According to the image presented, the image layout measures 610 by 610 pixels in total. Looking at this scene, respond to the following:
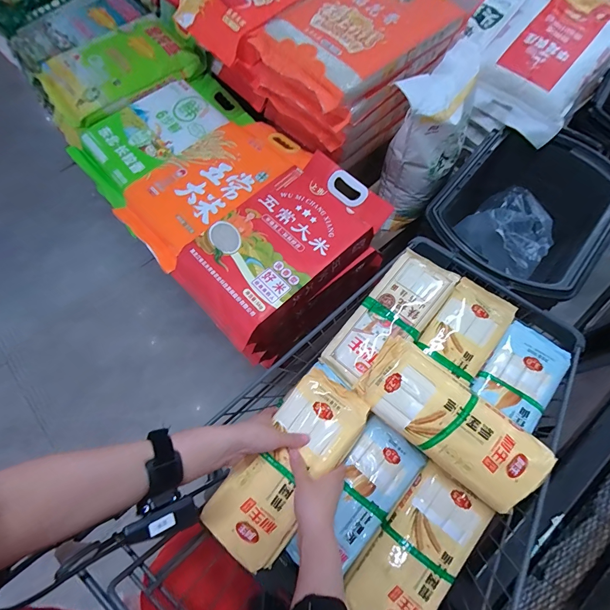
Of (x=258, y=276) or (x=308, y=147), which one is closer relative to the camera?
(x=258, y=276)

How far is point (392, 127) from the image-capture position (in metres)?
0.95

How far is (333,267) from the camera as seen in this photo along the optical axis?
74.9 centimetres

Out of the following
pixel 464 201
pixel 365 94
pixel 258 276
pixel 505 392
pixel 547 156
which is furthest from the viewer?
pixel 464 201

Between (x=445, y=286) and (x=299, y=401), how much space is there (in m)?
0.33

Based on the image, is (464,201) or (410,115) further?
(464,201)

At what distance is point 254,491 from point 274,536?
6.5 cm

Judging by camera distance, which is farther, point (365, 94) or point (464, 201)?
point (464, 201)

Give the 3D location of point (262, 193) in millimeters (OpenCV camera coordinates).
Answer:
(-96, -253, 786)

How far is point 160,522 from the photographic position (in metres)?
0.36

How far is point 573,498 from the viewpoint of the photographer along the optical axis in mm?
545

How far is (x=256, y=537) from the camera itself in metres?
0.47

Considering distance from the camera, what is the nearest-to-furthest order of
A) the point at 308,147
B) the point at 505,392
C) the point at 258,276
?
1. the point at 505,392
2. the point at 258,276
3. the point at 308,147

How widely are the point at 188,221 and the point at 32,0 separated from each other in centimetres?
95.5

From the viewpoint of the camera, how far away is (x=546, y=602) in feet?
1.41

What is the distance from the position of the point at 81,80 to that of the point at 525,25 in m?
1.34

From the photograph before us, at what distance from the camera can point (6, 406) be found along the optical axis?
1.48 m

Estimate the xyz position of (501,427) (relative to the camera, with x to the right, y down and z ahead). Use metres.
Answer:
(0.274, 0.171, 0.483)

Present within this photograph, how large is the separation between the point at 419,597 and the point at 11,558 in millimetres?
513

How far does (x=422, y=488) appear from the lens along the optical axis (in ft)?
1.83

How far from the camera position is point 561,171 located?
3.275 ft

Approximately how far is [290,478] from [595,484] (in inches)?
18.62

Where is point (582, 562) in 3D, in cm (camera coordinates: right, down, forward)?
(35.1, 32.6, 43.8)
